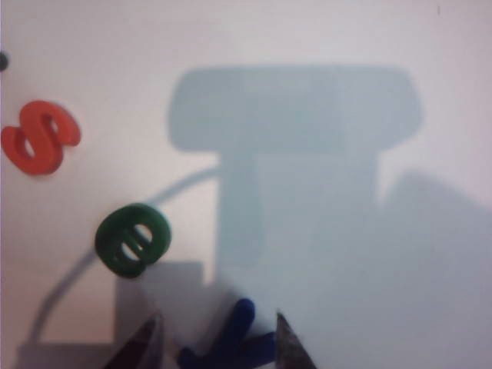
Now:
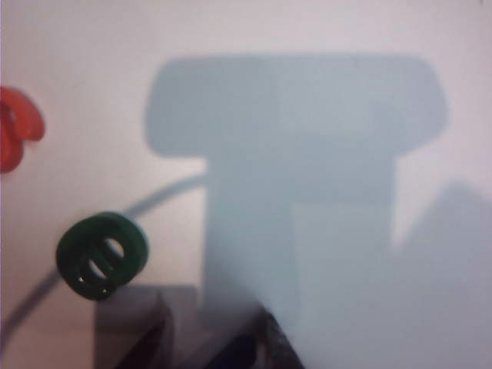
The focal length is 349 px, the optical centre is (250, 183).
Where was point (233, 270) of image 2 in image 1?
[243, 248]
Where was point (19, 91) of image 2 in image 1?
[59, 104]
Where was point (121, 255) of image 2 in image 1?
[150, 239]
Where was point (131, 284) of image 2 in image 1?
[158, 263]
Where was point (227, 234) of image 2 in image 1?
[238, 218]
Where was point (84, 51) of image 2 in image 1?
[113, 68]
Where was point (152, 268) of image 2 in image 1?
[175, 249]
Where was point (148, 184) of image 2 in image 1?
[170, 178]
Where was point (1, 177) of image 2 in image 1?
[45, 176]
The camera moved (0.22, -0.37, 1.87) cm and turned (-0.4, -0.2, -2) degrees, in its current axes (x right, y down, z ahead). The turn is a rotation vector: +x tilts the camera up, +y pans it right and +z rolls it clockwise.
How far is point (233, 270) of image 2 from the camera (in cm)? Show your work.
In image 1: (243, 248)
Lens distortion: small
Corrected for the turn = (243, 248) rotated by (0.4, 0.2, 2) degrees = (242, 245)
Shift in y = 245 − 270 = -25 px
Pixels from centre = 245 − 183 = 62 px
Depth = (focal length × move down − pixels from centre × move ahead) / shift = (349 × (-0.37) − 62 × 1.87) / (-25) = (-129.13 − 115.94) / (-25) = -245.07 / (-25) = 9.8 cm
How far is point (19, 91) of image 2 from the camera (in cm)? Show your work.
In image 1: (59, 104)
Lens distortion: small
Corrected for the turn = (59, 104) rotated by (0.4, 0.2, 2) degrees = (63, 95)
Shift in x = 63 − 19 = 44 px
Pixels from centre = 63 − 250 = -187 px
Depth = (focal length × move right − pixels from centre × move ahead) / shift = (349 × 0.22 − (-187) × 1.87) / 44 = (76.78 − (-349.69)) / 44 = 426.47 / 44 = 9.7 cm
